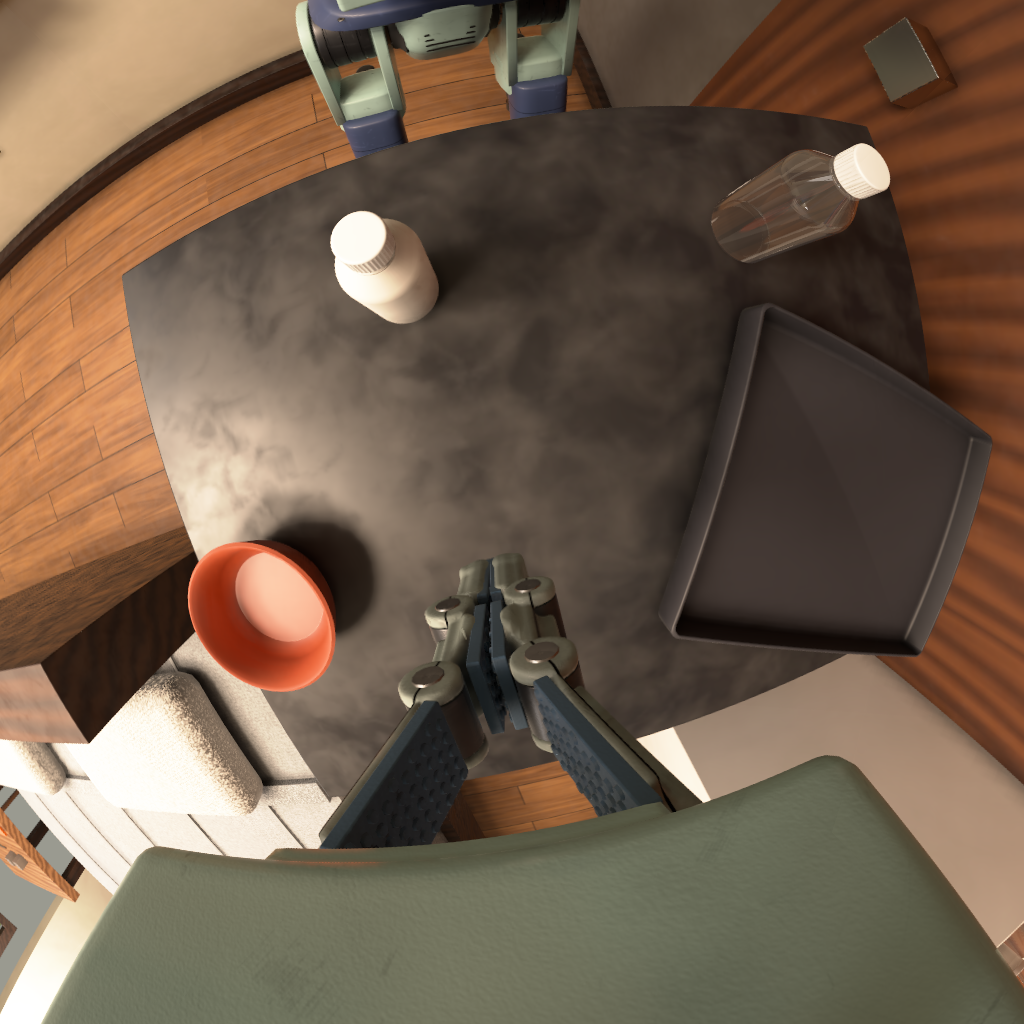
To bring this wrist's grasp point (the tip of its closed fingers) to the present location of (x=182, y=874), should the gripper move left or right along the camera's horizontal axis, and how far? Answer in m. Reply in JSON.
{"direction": "left", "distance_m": 0.036}

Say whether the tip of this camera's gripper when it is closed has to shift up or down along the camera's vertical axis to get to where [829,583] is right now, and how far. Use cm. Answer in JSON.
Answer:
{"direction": "down", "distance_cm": 2.4}

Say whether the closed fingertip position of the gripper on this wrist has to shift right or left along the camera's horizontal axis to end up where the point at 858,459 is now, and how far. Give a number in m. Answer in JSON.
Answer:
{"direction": "right", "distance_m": 0.269}

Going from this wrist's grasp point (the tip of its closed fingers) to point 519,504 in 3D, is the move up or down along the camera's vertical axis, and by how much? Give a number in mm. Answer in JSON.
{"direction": "up", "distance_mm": 38}

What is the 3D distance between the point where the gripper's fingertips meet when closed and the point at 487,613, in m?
0.028

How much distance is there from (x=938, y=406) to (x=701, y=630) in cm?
27.6

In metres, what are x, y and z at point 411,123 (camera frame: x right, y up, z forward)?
(-0.297, 1.150, 1.048)

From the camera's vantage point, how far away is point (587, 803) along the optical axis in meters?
1.740

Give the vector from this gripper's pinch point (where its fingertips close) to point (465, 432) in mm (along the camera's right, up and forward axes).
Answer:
(-23, 80, 109)

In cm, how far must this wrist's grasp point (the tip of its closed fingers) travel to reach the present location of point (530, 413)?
14.2

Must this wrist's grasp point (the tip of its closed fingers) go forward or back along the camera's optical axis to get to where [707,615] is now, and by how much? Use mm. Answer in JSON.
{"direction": "forward", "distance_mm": 149}

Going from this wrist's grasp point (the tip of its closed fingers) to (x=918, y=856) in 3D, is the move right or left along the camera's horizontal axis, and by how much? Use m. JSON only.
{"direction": "right", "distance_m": 0.039}

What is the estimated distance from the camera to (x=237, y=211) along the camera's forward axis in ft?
0.742

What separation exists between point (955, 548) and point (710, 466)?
297 mm

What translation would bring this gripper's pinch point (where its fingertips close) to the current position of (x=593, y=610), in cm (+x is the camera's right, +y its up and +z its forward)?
(6.0, -3.3, 14.5)

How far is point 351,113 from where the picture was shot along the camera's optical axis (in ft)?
1.537

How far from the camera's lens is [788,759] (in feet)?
1.718

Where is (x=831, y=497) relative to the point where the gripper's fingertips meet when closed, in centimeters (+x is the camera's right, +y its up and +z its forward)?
(24.4, 4.4, 13.2)

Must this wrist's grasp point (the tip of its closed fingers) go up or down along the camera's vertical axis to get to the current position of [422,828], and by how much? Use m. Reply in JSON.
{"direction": "down", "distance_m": 0.032}

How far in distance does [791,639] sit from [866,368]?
0.214 metres
